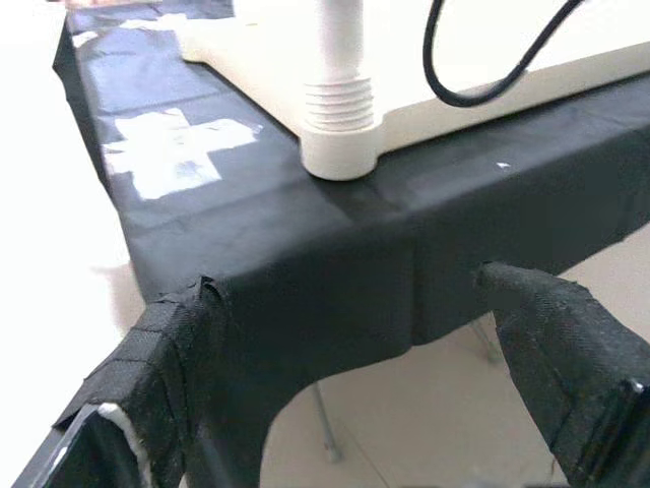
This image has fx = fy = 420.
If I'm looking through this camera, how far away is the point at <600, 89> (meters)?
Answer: 0.375 meters
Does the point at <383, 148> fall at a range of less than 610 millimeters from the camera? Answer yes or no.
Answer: Yes
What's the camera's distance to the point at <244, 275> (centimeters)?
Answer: 20.5 centimeters
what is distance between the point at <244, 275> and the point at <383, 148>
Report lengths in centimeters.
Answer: 13.8 centimeters
